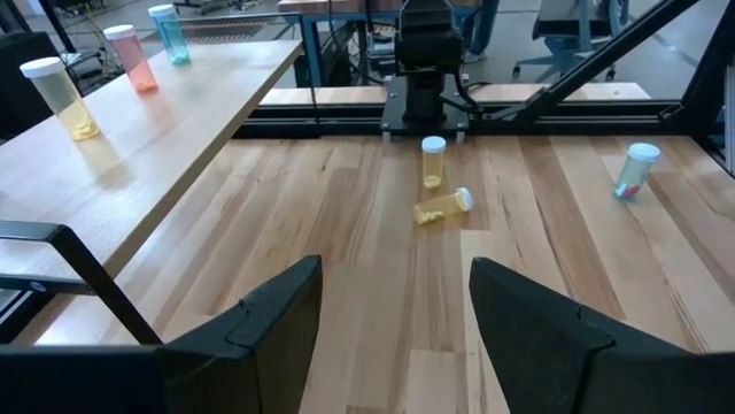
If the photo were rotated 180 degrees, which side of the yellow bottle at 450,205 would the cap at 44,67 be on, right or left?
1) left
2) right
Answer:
2
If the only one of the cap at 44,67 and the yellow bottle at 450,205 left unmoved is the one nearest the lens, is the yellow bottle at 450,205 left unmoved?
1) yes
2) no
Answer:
2
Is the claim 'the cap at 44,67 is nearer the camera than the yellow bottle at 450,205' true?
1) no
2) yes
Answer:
2
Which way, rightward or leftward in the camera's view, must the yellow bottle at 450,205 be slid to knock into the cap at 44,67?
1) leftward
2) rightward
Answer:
1
